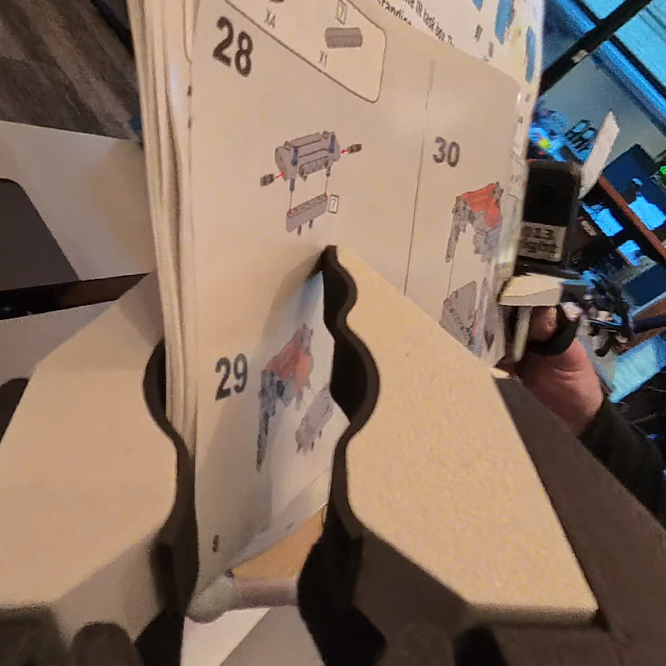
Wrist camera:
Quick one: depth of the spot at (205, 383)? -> The z-distance from the camera to the spot at (205, 383) is 10.4 centimetres.
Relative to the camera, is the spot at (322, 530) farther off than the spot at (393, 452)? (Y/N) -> Y.
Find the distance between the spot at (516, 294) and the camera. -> Looking through the camera, the spot at (516, 294) is about 38.7 centimetres away.
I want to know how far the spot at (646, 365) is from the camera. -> The distance between the lens and the spot at (646, 365) is 490.7 centimetres.
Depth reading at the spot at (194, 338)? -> Seen from the camera, the spot at (194, 338) lies at a depth of 9.9 centimetres.
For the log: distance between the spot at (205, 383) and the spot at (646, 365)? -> The distance separating the spot at (205, 383) and the spot at (646, 365) is roughly 535.0 centimetres.
